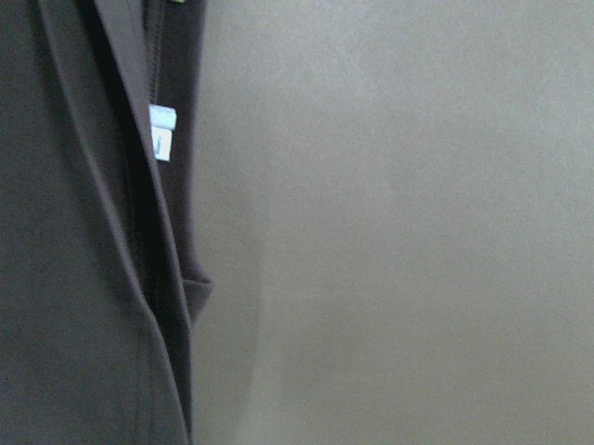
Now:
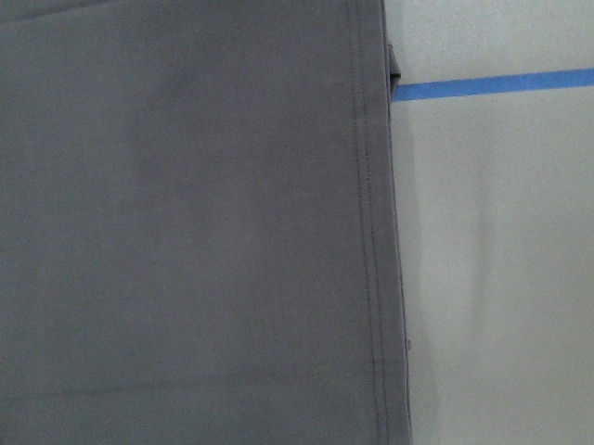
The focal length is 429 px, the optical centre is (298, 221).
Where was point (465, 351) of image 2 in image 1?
[294, 304]
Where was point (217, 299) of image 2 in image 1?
out of view
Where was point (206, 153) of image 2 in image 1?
out of view
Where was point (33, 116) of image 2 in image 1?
out of view
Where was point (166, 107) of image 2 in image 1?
out of view
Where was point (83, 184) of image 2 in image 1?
out of view
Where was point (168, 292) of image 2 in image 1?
out of view
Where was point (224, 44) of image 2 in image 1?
out of view
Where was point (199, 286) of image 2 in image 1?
out of view
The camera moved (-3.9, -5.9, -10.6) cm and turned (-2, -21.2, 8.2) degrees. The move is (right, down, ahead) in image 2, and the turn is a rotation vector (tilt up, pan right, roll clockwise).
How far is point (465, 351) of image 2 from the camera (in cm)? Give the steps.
Same point in image 1: (294, 304)
Lens distortion: small
Corrected for the turn = (294, 304) rotated by (2, 21.2, -8.2) degrees = (471, 282)
Shift in y = 282 - 351 = -69 px
Pixels from centre = 282 - 221 = 61 px
Depth = (focal length · move down - pixels from centre · move ahead) / shift = (429 · (-5.9) - 61 · (-10.6)) / (-69) = (-2531.1 - (-646.6)) / (-69) = -1884.5 / (-69) = 27.3 cm
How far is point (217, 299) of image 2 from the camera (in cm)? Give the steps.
Same point in image 1: out of view, so can't triangulate
Depth by eye ≈ 29.1 cm
